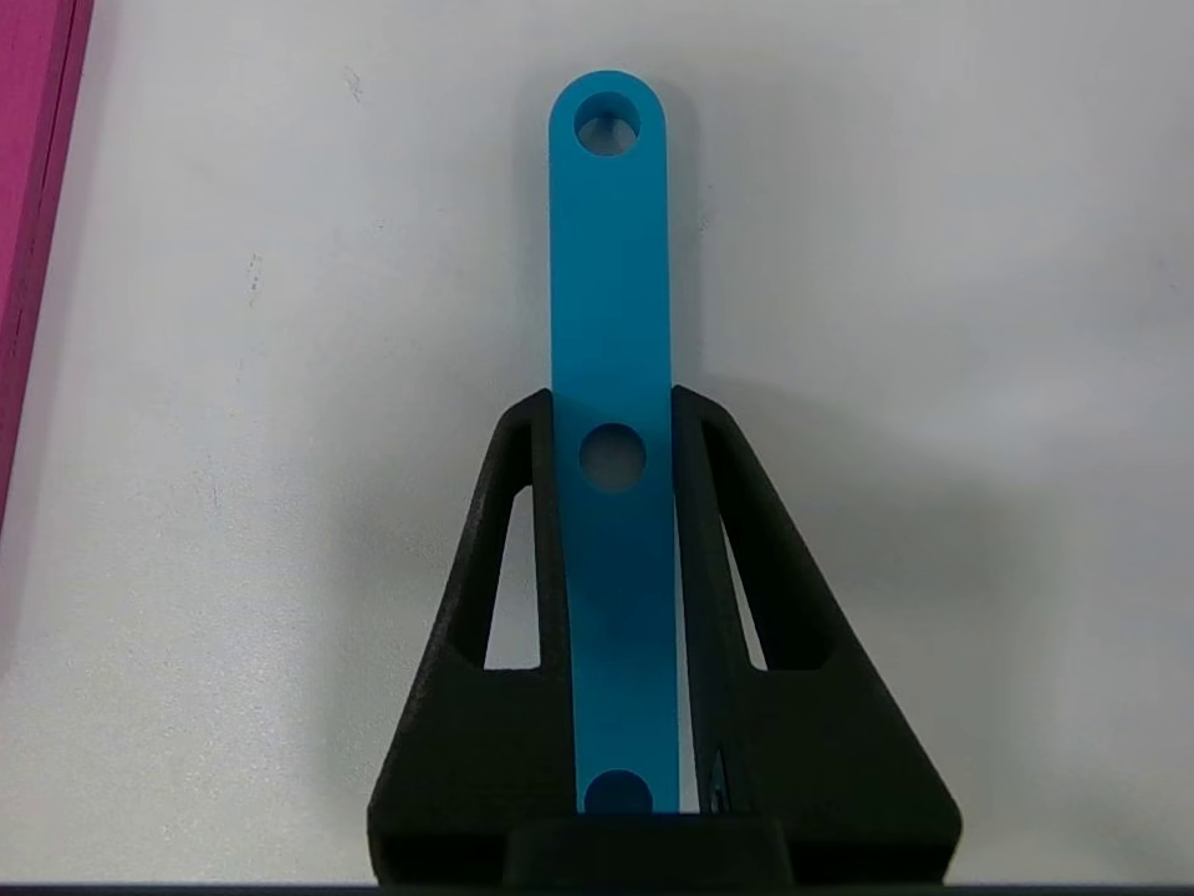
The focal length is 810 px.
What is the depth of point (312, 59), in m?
0.127
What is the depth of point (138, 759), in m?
0.124
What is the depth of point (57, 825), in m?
0.124
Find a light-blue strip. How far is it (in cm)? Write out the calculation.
Position in the image: (608, 275)
Opposite edges: (604, 71), (622, 770)
Size in the image = sqrt((622 - 604)^2 + (770 - 71)^2) = 699 px
True size ≈ 10.1 cm
Distance = focal length * true size / size in the image = 810 * 10.1 / 699 = 11.7 cm
